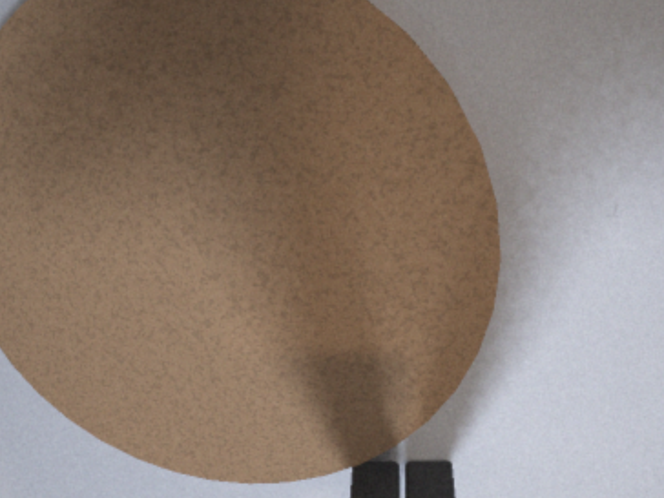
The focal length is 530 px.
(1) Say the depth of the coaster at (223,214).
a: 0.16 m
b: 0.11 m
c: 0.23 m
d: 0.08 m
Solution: d: 0.08 m
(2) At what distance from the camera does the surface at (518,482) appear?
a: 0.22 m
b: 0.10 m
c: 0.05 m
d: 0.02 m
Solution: b: 0.10 m
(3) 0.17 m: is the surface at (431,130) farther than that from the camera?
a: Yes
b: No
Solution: b: No
